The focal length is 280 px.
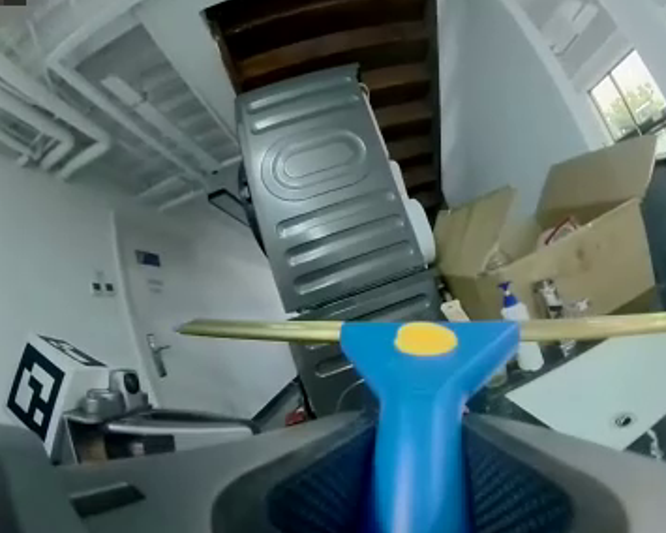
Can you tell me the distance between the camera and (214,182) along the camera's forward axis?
2660 mm

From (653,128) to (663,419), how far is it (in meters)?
5.081

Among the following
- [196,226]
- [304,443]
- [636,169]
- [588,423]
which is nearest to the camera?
[304,443]

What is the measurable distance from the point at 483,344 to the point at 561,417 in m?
0.350

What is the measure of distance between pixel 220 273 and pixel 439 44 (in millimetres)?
3227

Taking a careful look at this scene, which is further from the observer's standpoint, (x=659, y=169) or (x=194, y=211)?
(x=194, y=211)

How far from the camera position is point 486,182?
165.8 centimetres

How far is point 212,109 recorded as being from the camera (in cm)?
179.8

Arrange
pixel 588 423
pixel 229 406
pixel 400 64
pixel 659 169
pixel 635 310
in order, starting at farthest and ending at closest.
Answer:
pixel 229 406, pixel 400 64, pixel 659 169, pixel 635 310, pixel 588 423

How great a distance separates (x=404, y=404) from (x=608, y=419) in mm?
365

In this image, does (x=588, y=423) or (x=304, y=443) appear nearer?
(x=304, y=443)

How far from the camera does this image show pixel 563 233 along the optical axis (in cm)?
59.2

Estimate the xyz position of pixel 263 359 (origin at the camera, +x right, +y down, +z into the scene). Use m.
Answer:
(-0.947, 1.204, 3.736)

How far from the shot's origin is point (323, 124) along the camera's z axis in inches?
37.40

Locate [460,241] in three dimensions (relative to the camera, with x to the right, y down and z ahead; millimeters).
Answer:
(397, -84, 825)

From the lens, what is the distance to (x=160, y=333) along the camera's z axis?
2.211 metres

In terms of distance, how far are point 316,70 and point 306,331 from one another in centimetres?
186.7

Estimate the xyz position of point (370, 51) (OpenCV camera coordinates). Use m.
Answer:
(0.151, -1.296, 1.490)

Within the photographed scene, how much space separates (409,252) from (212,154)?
225.6 centimetres

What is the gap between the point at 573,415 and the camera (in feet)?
0.878

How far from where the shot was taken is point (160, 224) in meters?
2.673

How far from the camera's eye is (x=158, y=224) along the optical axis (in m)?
2.645

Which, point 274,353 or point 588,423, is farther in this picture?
point 274,353
